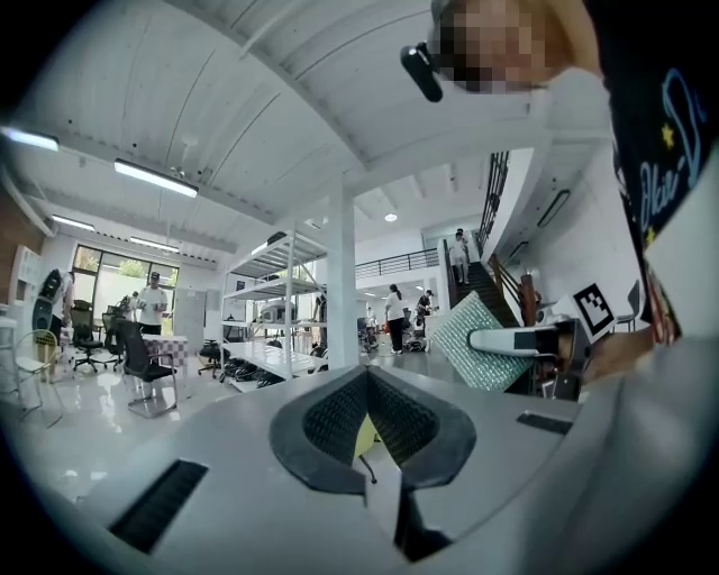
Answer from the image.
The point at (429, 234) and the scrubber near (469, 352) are 841.7 centimeters apart.
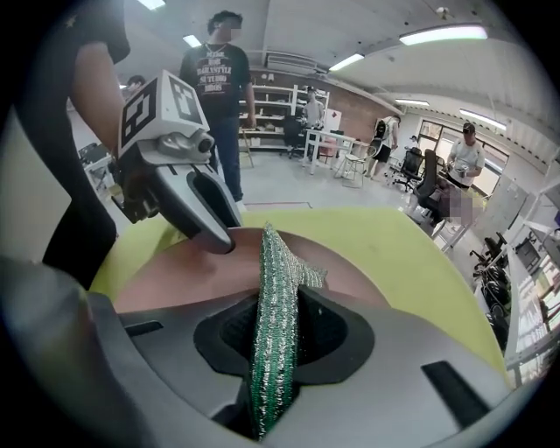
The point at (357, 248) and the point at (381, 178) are 401.9 centimeters apart.
